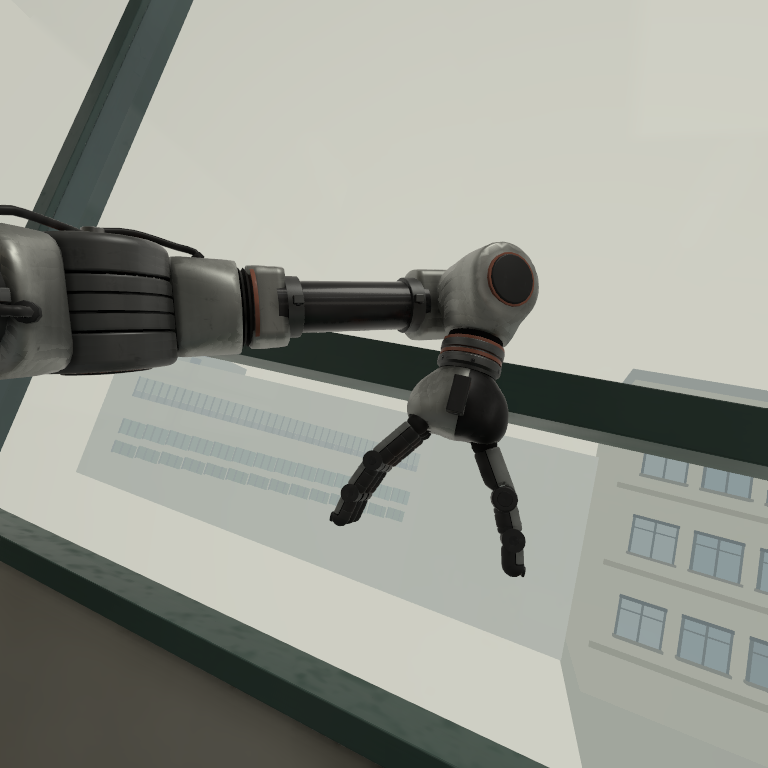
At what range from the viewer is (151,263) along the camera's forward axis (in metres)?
0.323

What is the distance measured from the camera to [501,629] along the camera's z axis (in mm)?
20869

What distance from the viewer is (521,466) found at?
22.428 meters

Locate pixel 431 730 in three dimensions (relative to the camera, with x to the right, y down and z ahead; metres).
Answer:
(0.073, 0.531, 0.684)

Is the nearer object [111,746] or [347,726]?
[347,726]

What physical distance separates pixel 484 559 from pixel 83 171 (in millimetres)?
23276

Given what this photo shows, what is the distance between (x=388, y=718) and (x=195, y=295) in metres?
0.687

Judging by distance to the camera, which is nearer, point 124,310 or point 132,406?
point 124,310

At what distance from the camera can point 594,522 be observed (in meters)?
22.133

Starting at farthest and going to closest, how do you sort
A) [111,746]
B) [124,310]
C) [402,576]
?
1. [402,576]
2. [111,746]
3. [124,310]

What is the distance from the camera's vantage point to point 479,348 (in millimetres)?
394

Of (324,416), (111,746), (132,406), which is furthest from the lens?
(132,406)

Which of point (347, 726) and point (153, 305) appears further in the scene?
point (347, 726)

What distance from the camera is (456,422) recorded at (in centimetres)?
37.6

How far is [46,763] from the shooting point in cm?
81.6

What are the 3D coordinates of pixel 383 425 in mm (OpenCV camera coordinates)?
(-28, 2341, 25168)

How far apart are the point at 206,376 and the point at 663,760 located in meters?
28.568

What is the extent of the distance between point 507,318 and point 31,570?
42.38 inches

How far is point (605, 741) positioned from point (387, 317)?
719.28 inches

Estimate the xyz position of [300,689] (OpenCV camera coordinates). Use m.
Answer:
(-0.131, 0.478, 0.698)

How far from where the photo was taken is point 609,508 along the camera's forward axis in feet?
61.910

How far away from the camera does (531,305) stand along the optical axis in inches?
16.32

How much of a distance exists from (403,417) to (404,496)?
429.5 cm
